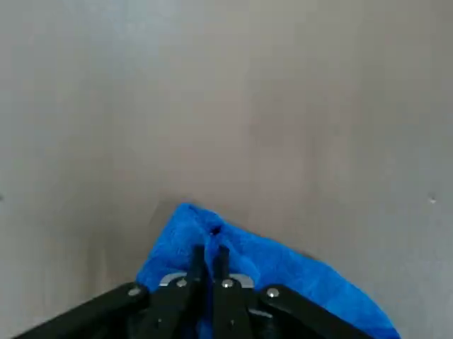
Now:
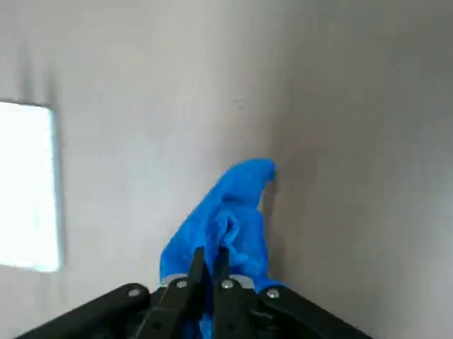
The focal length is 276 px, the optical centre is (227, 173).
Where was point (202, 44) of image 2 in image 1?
out of view
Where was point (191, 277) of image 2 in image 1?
on the gripper
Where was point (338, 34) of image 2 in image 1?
[136, 69]
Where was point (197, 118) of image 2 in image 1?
out of view
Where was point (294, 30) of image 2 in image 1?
[66, 68]
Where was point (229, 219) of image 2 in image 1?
moved
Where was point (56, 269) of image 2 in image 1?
out of view
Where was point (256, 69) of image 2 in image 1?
[6, 132]
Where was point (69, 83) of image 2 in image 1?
out of view
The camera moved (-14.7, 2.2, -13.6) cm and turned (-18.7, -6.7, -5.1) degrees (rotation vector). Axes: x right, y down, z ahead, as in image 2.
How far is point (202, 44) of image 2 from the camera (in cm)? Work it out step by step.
Match in image 1: out of view, so can't triangulate
Depth: about 30.6 cm
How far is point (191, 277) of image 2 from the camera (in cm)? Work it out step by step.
Match in image 1: it moves with the camera, so can't triangulate
Depth: about 11.7 cm
